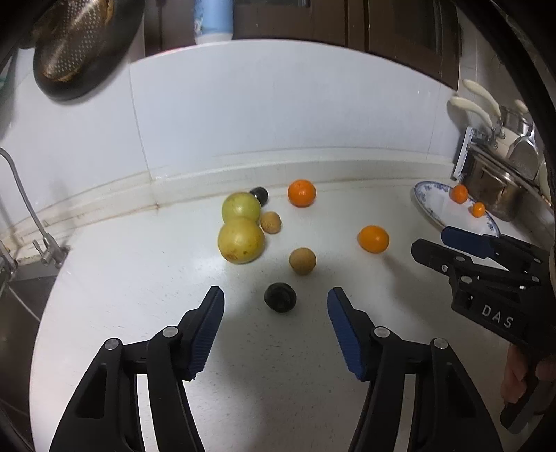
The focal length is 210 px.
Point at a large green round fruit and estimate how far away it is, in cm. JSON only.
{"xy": [242, 203], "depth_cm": 23.7}
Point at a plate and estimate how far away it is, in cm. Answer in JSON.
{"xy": [433, 198], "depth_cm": 32.6}
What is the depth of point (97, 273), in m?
0.21
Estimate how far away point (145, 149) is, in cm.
26.4
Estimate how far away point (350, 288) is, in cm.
19.7
